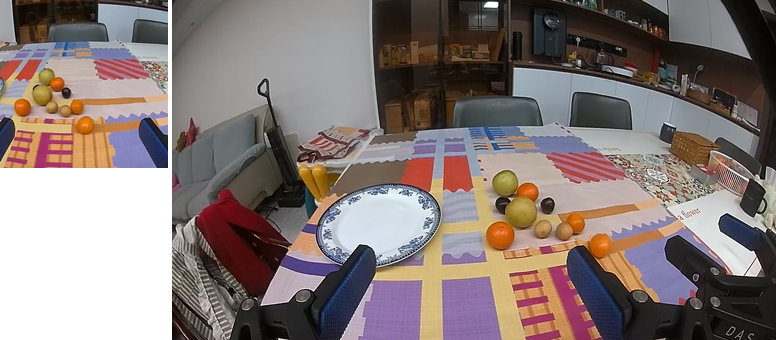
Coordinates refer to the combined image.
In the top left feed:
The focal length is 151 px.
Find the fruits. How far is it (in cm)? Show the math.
Pixel: (48, 97)
Edge pixels: (42, 84), (42, 105)
Span in pixels = 105 - 84 = 21 px
Real span ≈ 5.1 cm
Depth = focal length × real span / span in pixels = 151 × 5.1 / 21 = 36.7 cm
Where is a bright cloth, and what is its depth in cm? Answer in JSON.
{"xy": [99, 162], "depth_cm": 22.6}
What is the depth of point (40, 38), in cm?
158.3
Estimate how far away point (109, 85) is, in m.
0.445
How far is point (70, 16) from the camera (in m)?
1.471
